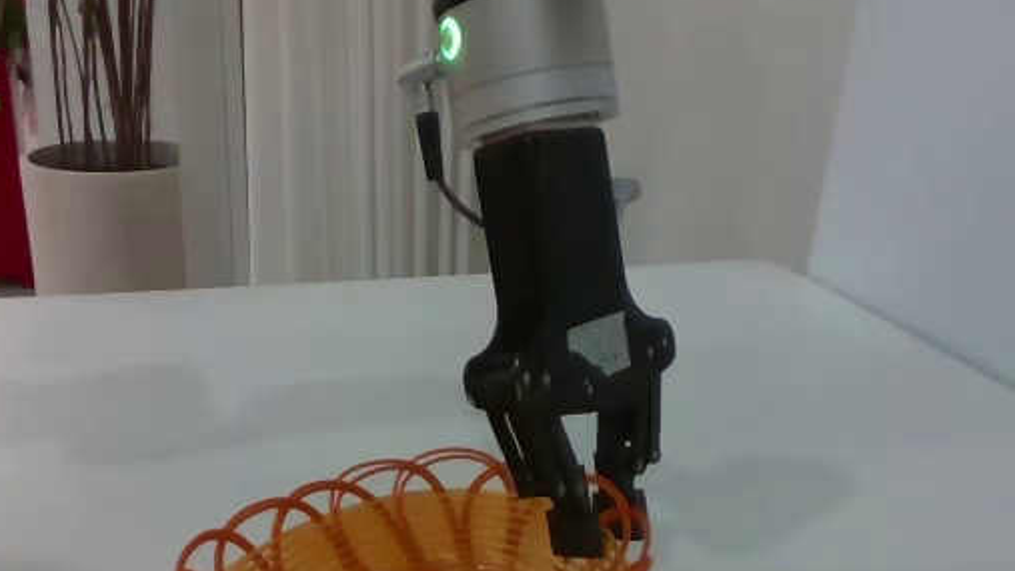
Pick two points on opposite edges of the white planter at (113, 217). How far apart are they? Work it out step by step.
Real span ~ 30.1 cm
Endpoints: (29, 222), (180, 214)
Span in pixels = sqrt((180 - 29)**2 + (222 - 214)**2) = 151 px
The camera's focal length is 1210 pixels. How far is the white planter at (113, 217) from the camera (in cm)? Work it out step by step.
Depth = focal length * real span / span in pixels = 1210 * 30.1 / 151 = 241.2 cm
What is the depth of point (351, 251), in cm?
145.6
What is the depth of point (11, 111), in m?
2.795
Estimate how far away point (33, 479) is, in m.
0.570
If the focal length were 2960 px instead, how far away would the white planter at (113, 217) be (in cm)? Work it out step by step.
Depth = focal length * real span / span in pixels = 2960 * 30.1 / 151 = 590.0 cm
